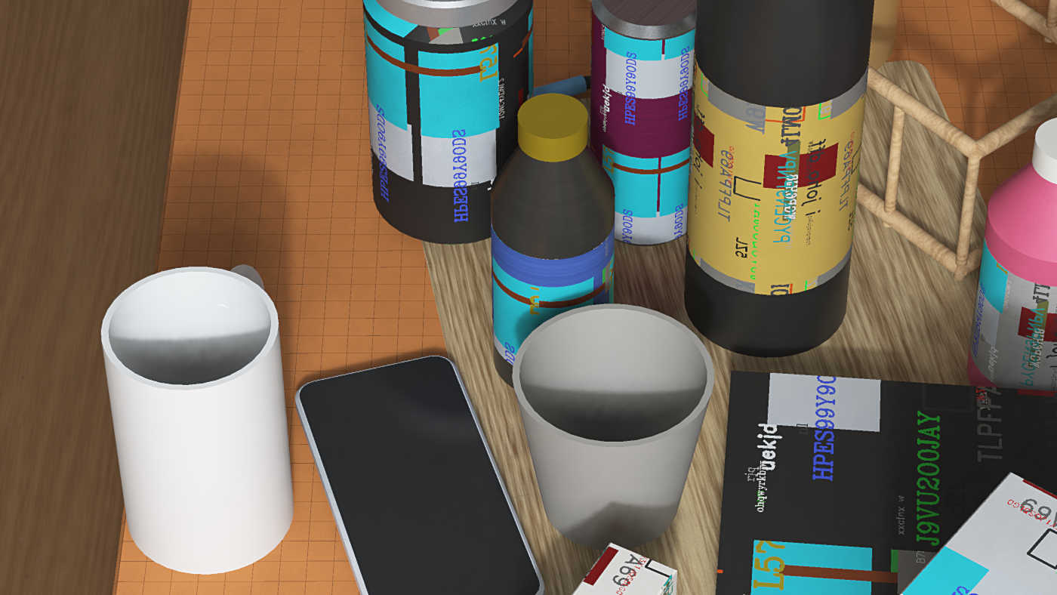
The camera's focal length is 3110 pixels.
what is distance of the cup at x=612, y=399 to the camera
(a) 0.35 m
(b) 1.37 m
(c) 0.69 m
b
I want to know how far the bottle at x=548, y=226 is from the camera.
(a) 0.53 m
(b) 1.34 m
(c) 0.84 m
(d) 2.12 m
b
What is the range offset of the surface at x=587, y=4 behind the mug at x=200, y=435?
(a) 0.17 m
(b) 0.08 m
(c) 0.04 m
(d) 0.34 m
d
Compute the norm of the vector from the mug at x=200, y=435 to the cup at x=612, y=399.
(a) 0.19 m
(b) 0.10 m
a
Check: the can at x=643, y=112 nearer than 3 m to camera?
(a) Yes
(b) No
a
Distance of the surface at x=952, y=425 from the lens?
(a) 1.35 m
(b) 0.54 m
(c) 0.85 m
a
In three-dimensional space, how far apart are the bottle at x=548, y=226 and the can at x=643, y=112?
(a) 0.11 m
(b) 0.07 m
a
